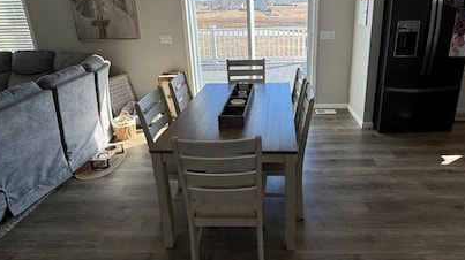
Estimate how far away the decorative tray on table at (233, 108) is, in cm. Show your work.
Edge pixels: (243, 82), (229, 127)
Real span ≈ 36.1 cm
Span in pixels = √((243 − 229)² + (127 − 82)²) = 47 px
Focal length ≈ 280 px
Depth = focal length × real span / span in pixels = 280 × 36.1 / 47 = 215.1 cm
